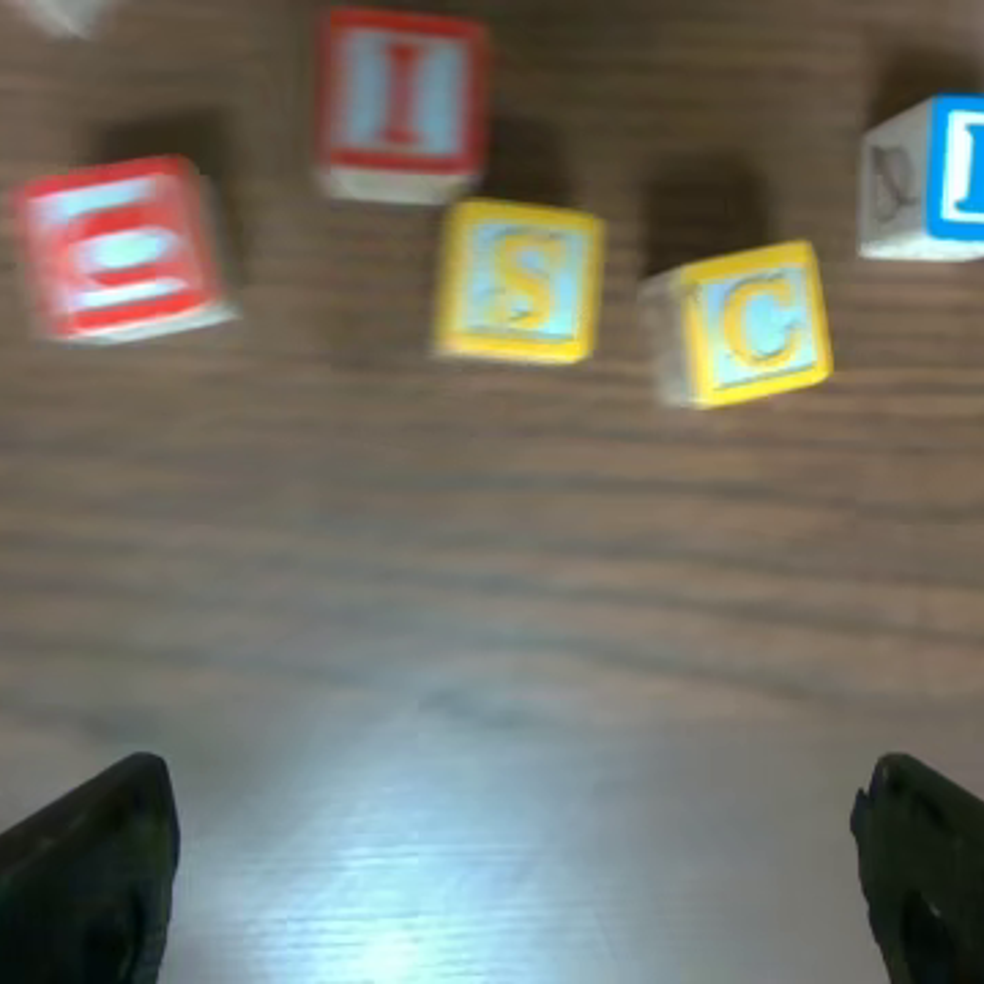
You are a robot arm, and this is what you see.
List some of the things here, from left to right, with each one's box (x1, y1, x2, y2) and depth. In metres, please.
wooden letter block: [19, 156, 238, 344]; 0.170 m
wooden letter block: [317, 8, 487, 205]; 0.173 m
wooden letter block: [437, 200, 604, 364]; 0.180 m
wooden letter block: [640, 241, 831, 407]; 0.186 m

